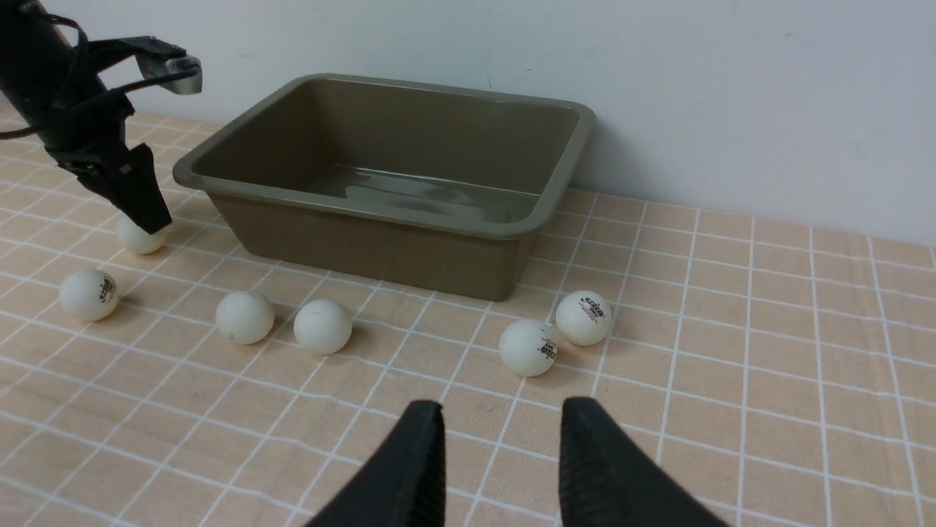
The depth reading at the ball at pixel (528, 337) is 44.4 centimeters.
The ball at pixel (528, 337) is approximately 3.9 centimeters in width.
